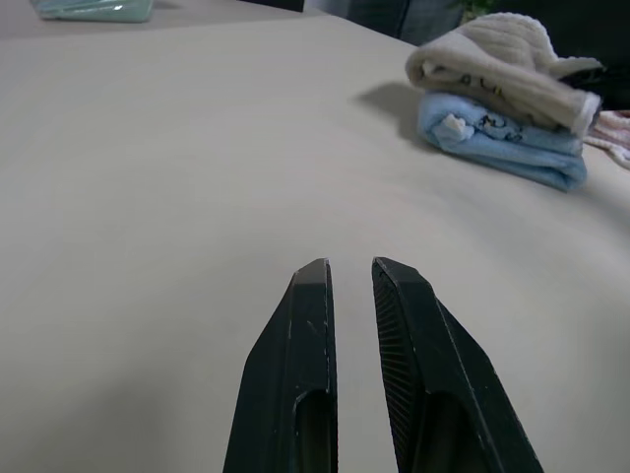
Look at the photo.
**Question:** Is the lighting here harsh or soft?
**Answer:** Soft and rather dim

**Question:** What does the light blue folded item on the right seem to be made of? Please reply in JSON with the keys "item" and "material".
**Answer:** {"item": "light blue folded item", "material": "soft fabric"}

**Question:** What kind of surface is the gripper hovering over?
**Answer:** A plain, pale tabletop

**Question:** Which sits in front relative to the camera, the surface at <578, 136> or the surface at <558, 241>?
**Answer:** the surface at <558, 241>

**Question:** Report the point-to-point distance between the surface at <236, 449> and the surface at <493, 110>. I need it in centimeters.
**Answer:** about 36.1 centimetres

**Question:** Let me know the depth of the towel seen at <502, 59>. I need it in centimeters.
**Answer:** about 32.9 centimetres

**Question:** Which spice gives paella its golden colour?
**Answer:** Saffron

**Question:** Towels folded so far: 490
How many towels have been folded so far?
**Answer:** 490 towels

